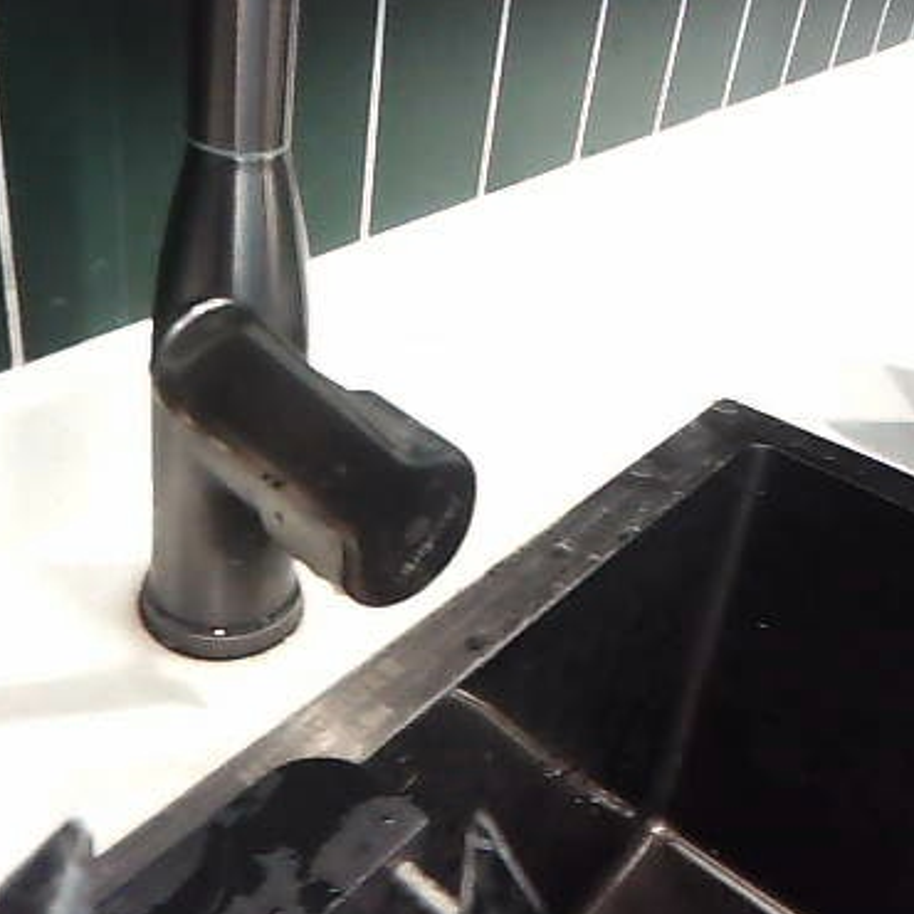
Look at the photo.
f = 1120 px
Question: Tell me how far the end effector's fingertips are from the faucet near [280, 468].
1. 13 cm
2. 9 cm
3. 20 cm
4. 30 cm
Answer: 1.

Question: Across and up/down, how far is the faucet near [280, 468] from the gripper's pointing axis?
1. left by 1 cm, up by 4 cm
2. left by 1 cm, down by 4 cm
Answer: 2.

